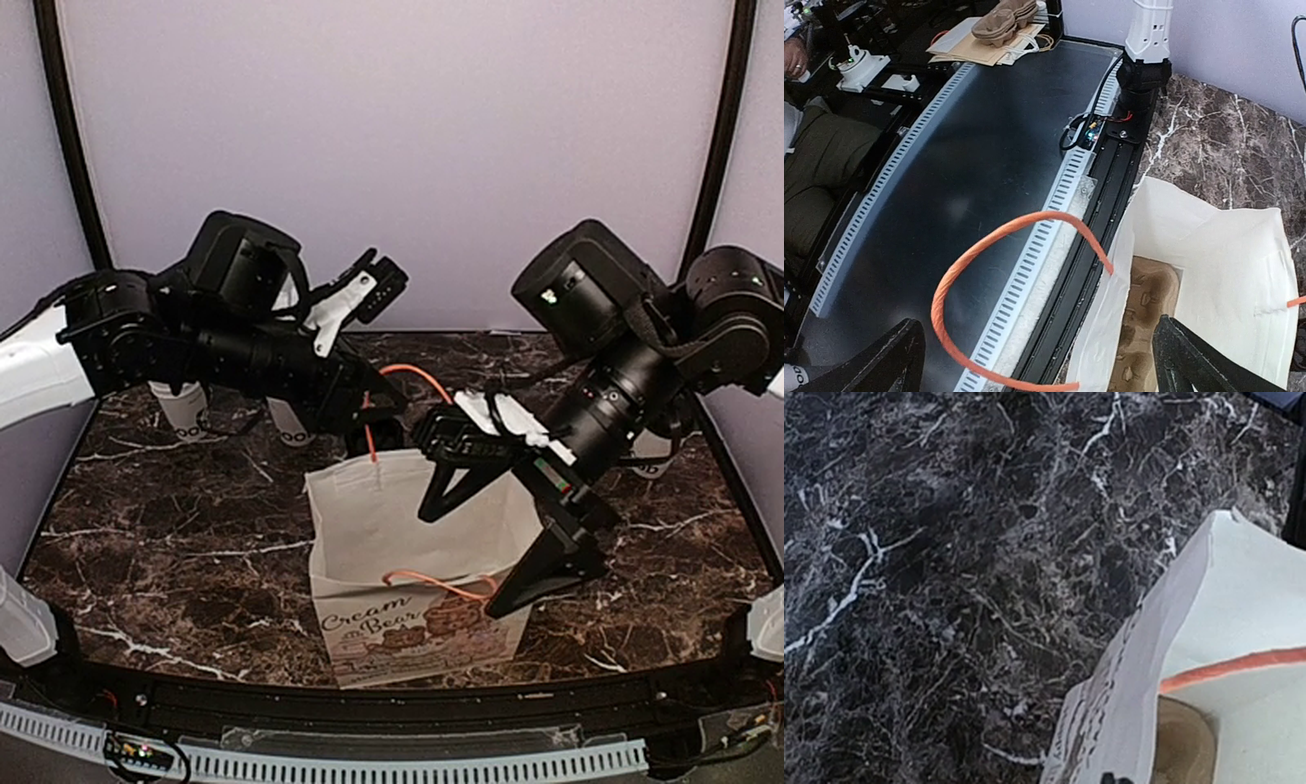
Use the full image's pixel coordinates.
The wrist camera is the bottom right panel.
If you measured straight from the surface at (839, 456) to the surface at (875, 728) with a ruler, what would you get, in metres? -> approx. 0.251 metres
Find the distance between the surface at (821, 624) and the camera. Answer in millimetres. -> approx. 403 millimetres
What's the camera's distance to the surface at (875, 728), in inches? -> approx. 15.0 inches
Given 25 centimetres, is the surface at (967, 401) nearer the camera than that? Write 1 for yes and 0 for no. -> 0
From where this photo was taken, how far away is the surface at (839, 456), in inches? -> approx. 18.4 inches
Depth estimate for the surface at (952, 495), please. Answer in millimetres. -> approx. 472 millimetres
